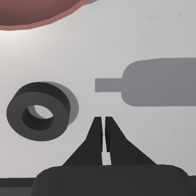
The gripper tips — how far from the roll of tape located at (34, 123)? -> 3.6 in.
